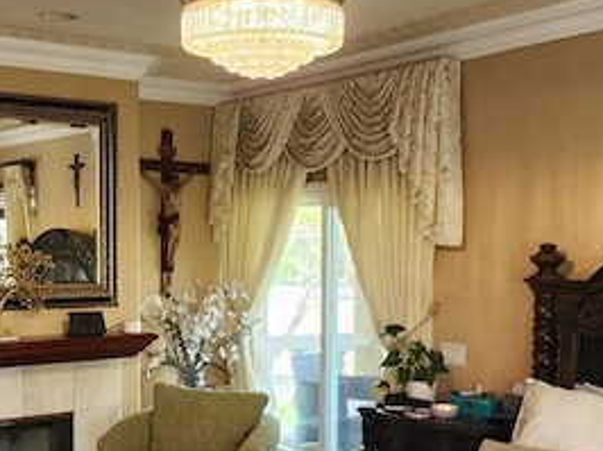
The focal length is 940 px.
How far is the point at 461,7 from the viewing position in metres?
4.28

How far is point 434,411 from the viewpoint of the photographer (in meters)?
4.28

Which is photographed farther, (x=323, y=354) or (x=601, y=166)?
(x=323, y=354)

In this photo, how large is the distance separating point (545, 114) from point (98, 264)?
2439 mm

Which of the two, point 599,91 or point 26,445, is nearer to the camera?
point 599,91

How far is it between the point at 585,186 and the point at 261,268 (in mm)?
2236

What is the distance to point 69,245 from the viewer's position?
5047 millimetres

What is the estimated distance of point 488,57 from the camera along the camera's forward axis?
462 cm

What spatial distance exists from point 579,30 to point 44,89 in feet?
8.69

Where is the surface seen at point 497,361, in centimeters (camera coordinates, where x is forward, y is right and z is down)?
(448, 91, 64)

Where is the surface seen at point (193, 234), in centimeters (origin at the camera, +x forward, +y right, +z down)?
(612, -71, 6)

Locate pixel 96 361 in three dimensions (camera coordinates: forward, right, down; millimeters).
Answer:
(5081, -1136, 752)

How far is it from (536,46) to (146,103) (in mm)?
2493

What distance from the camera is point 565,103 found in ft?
14.0

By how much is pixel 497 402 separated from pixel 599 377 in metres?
0.48

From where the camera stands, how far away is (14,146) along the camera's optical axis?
4884 mm

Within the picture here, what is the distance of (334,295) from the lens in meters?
5.67

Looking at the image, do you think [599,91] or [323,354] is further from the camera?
[323,354]

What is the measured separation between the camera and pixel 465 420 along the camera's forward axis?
412 centimetres

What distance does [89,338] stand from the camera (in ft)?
16.1

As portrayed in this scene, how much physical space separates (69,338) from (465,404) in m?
2.07
